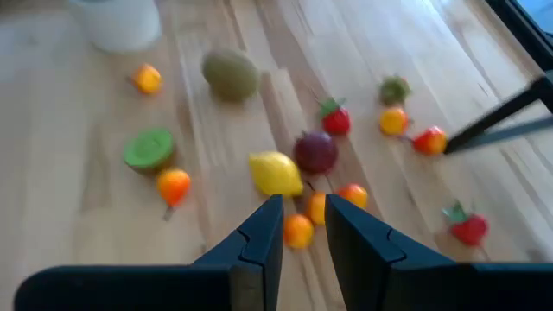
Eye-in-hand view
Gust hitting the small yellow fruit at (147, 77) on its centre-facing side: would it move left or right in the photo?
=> left
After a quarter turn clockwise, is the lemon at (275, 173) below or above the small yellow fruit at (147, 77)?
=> below
